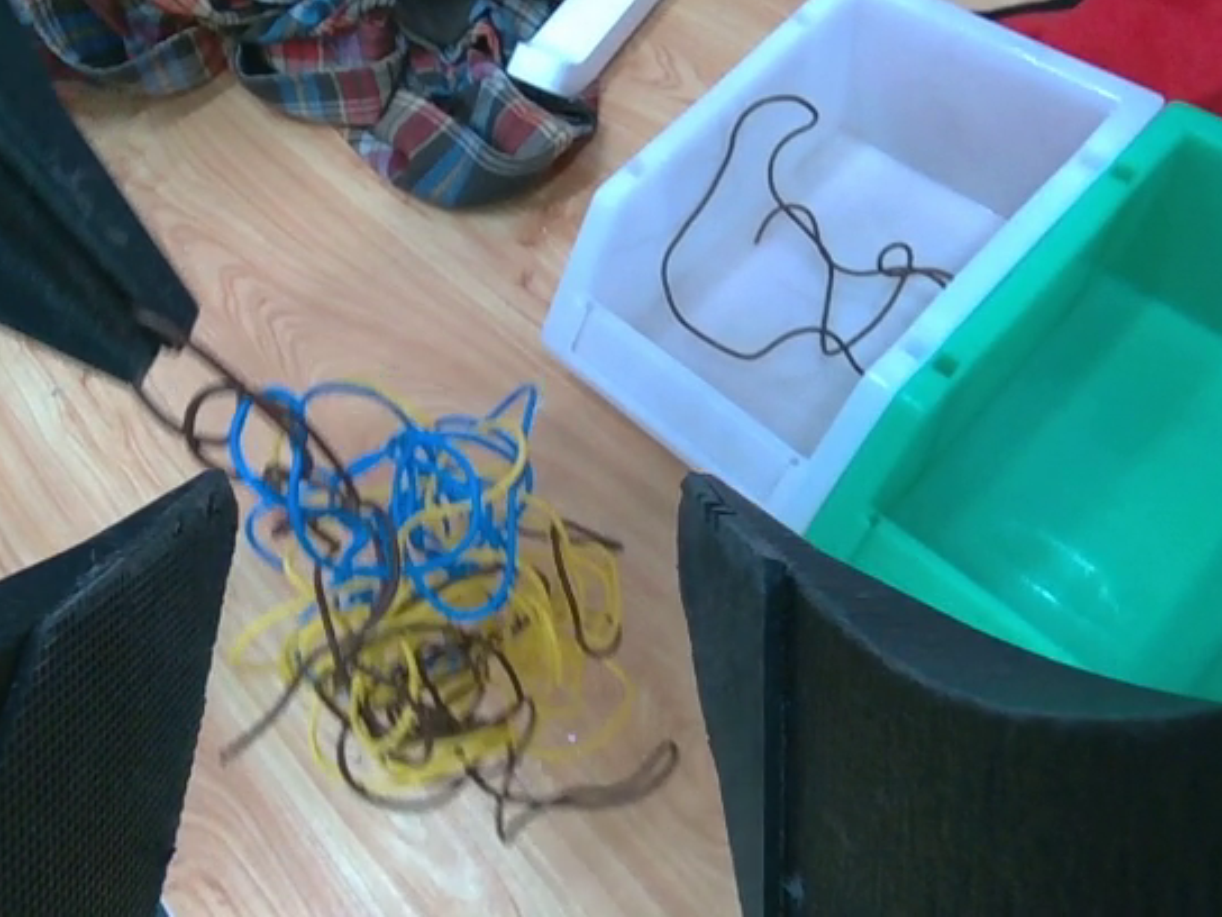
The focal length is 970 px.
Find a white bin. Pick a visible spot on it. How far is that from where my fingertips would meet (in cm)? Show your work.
Where the fingertips would meet: pixel (458, 499), depth ≈ 14.9 cm
White bin: pixel (978, 124), depth ≈ 35.9 cm
Ahead = object depth − fingertip depth = 35.9 − 14.9 = 21.0 cm
Right of the fingertips ≈ 18.6 cm
Down from the fingertips ≈ -11.2 cm
Straight-line distance = √(ahead² + right² + down²) = √(21.0² + 18.6² + (-11.2)²) = 30.2 cm
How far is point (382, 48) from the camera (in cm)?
46.2
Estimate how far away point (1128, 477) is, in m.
0.326
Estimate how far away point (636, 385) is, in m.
0.343
